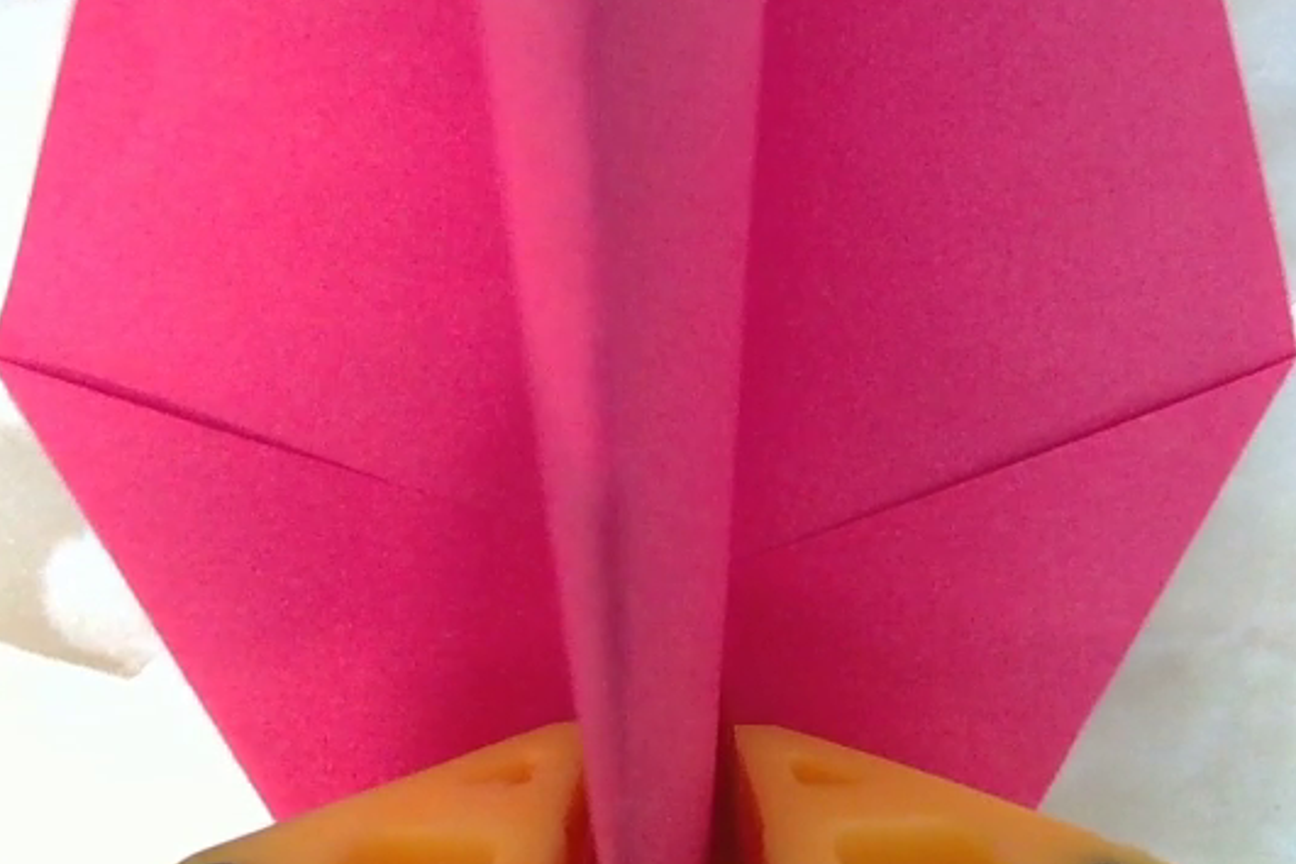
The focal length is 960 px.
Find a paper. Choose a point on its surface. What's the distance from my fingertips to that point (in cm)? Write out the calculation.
Where the fingertips would meet: at (669, 765), depth: about 9.3 cm
Paper: at (860, 162), depth: about 7.8 cm
Ahead = object depth - fingertip depth = 7.8 - 9.3 = -1.5 cm
Right of the fingertips: about 1.6 cm
Down from the fingertips: about -5.5 cm
Total distance = sqrt(ahead^2 + right^2 + down^2) = sqrt((-1.5)^2 + 1.6^2 + (-5.5)^2) = 5.9 cm
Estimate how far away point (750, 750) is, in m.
0.081
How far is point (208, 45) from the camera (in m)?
0.080
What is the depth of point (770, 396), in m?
0.083
